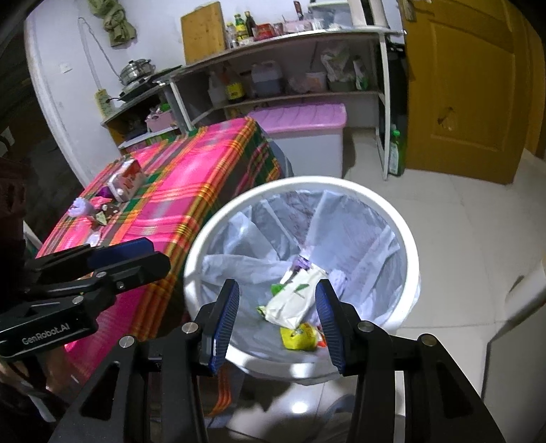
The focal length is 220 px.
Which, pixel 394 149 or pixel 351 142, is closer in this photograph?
pixel 394 149

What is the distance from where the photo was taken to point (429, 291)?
22.11 inches

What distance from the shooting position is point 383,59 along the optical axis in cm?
58.8

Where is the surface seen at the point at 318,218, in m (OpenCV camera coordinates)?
(0.065, -0.005, 0.313)

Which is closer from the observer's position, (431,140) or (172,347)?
(172,347)

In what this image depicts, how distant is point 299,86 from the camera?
40.25 inches

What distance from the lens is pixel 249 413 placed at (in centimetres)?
44.0

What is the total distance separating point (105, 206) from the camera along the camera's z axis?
32.5 cm

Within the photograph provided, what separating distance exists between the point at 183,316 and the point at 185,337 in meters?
0.169

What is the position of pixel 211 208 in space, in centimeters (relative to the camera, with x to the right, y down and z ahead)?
(-8.4, -1.8, 29.5)

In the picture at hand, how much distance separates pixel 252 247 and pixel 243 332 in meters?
0.132

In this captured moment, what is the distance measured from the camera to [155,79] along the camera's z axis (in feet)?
2.853

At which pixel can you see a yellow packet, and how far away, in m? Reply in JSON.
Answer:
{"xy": [300, 337], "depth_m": 0.237}

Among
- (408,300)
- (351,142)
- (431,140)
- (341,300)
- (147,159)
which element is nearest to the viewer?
(408,300)

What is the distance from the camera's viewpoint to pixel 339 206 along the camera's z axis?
287 millimetres

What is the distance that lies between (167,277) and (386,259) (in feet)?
0.799

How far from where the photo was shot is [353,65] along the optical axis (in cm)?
85.7

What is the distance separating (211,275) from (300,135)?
0.805 metres
